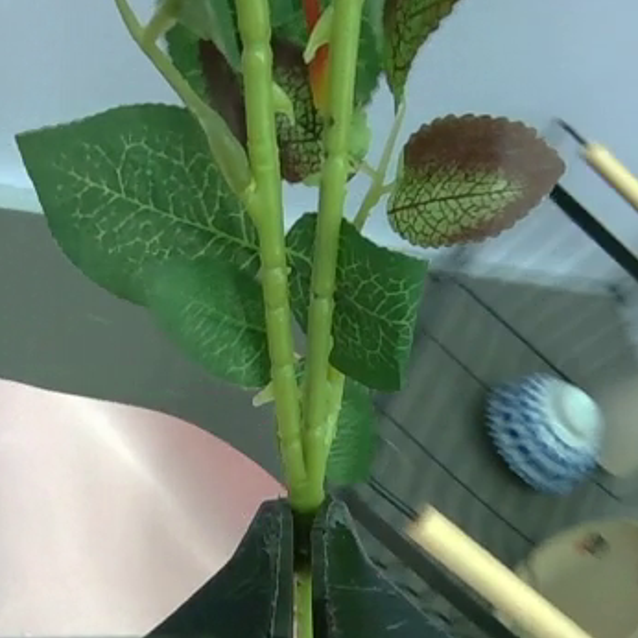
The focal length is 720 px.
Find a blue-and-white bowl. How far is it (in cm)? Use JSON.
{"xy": [543, 423], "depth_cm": 63.9}
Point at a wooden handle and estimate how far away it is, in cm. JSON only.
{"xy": [596, 155], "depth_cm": 62.3}
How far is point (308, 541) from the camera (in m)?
0.120
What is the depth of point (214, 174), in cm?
11.4
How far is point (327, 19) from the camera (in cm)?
9.9
